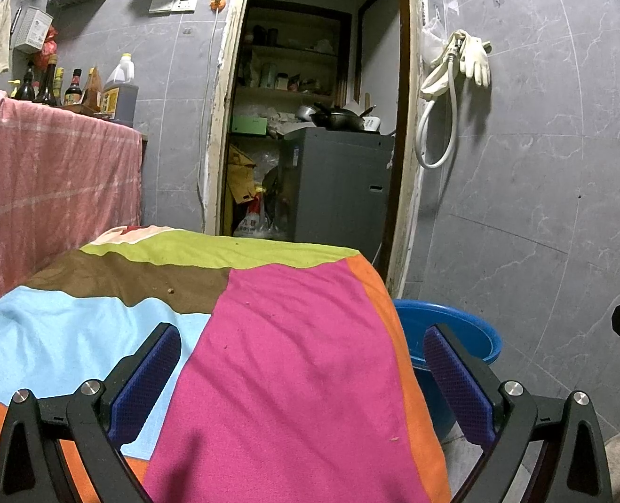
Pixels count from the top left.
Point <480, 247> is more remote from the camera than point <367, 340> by 56.0 centimeters.
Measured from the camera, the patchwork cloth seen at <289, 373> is 20.8 centimeters away.
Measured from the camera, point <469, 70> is 66.4 centimeters away.
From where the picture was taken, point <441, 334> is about 9.9 centimeters away.
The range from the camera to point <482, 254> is 81.6 centimeters.
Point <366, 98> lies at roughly 172.9 centimeters from the camera.
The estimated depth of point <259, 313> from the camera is 28.2 centimeters.
